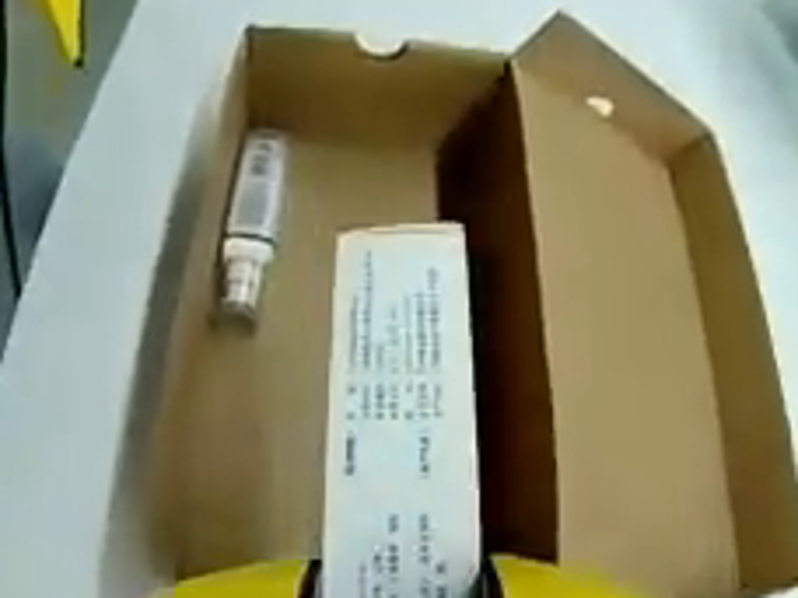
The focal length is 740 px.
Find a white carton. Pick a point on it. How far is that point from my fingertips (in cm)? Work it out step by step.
Where the fingertips would meet: at (464, 539), depth ≈ 12.8 cm
White carton: at (407, 526), depth ≈ 11.7 cm
Ahead = object depth − fingertip depth = 11.7 − 12.8 = -1.1 cm
Right of the fingertips ≈ -1.0 cm
Down from the fingertips ≈ -0.7 cm
Distance = √(ahead² + right² + down²) = √((-1.1)² + (-1.0)² + (-0.7)²) = 1.6 cm
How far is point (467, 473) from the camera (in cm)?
12.3
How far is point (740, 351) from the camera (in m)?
0.385
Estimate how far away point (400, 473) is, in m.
0.123
